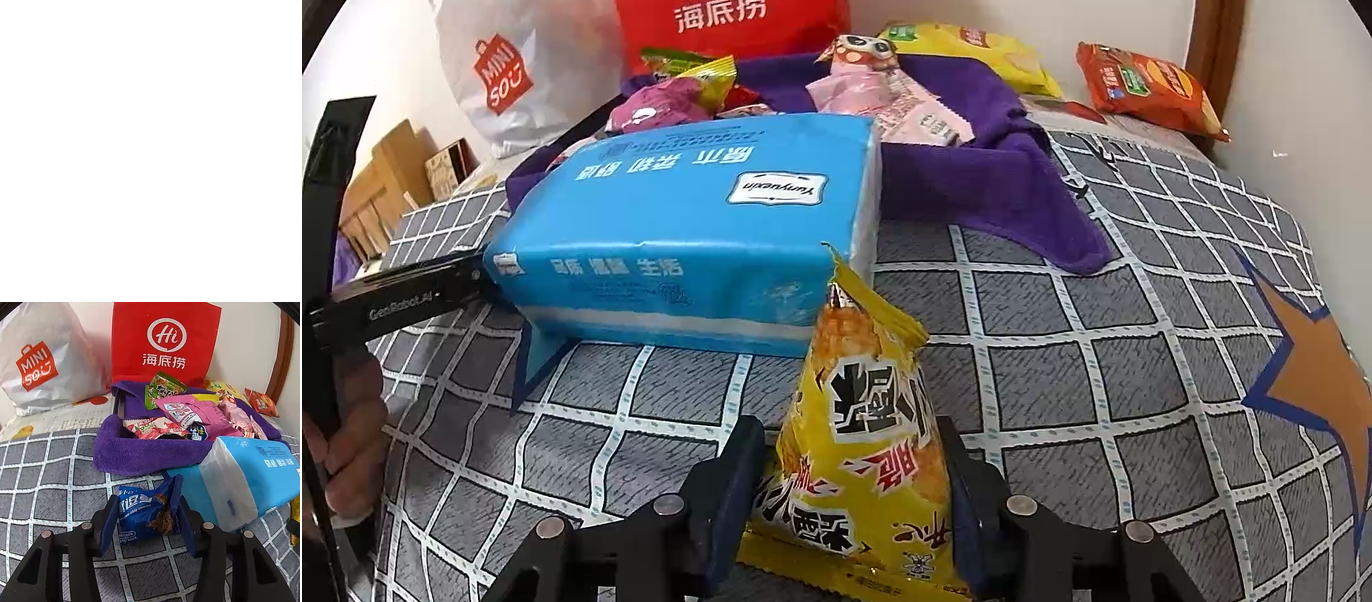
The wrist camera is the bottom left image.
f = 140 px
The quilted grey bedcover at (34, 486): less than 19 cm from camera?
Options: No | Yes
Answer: Yes
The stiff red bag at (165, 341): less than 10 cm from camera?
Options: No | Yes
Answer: No
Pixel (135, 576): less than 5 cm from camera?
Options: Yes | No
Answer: No
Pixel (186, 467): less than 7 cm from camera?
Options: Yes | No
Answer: No
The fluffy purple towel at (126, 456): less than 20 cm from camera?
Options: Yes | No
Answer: Yes
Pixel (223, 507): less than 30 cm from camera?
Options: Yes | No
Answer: Yes
